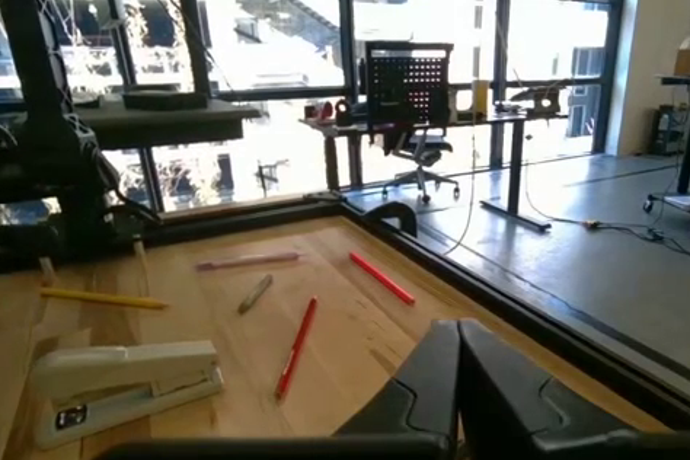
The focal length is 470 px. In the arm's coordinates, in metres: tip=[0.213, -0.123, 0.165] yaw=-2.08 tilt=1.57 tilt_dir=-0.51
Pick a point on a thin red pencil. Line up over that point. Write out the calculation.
Thin red pencil: pixel (312, 306)
Going straight down, the gripper lands: below the image
Error right in the image ≈ -0.122 m
Error up in the image ≈ 0.359 m
Image right, in the arm's axes = (cos(yaw), sin(yaw)) = (cos(-2.08), sin(-2.08)) = (-0.487, -0.873)
Image up, in the arm's axes = (-sin(yaw), cos(yaw)) = (0.873, -0.487)
Move = error right * image right + error up * image up = -0.122 * (-0.487, -0.873) + 0.359 * (0.873, -0.487) = (0.373, -0.068) m
New position = tip + move = (0.213, -0.123) + (0.373, -0.068) = (0.586, -0.191) m
Length of the move = sqrt(0.373^2 + (-0.068)^2) = 0.379 m
Lined up before moving (within 0.02 m)? 0.379 >= 0.02, so no
